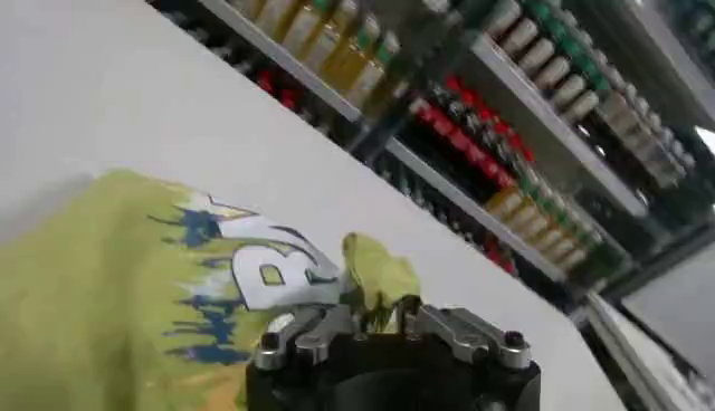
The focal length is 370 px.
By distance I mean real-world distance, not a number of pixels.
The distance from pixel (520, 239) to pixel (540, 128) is 18 in.
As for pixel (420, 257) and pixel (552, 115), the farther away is pixel (552, 115).
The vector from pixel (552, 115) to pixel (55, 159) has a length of 46 in.
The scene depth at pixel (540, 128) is 56 in.
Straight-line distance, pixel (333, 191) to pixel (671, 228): 51 in.
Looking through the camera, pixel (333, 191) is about 18 in away.
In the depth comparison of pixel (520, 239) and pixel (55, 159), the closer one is pixel (55, 159).
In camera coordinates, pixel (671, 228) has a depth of 47 in.
